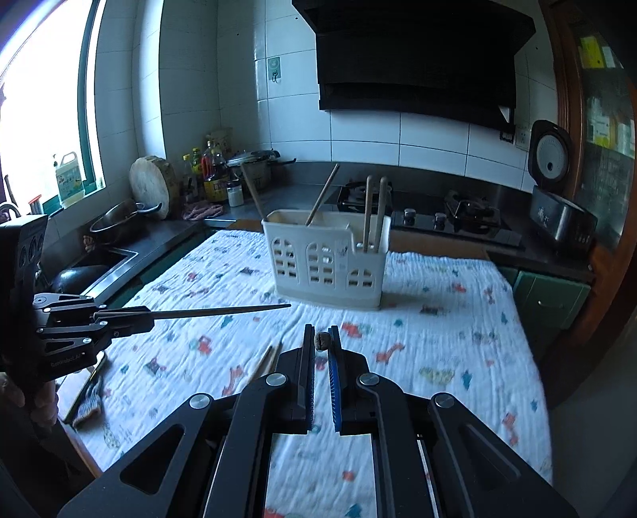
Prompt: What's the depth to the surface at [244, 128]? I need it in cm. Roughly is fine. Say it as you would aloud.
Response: One hundred fourteen centimetres

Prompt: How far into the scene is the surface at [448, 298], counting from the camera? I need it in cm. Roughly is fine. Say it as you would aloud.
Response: Forty-one centimetres

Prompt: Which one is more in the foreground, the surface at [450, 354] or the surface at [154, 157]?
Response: The surface at [450, 354]

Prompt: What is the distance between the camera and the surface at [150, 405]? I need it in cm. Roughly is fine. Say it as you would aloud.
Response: Twenty-four centimetres

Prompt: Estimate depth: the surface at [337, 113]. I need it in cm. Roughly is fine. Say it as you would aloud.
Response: Ninety-eight centimetres

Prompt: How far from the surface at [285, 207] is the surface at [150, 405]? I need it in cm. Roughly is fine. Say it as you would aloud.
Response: Seventy-nine centimetres

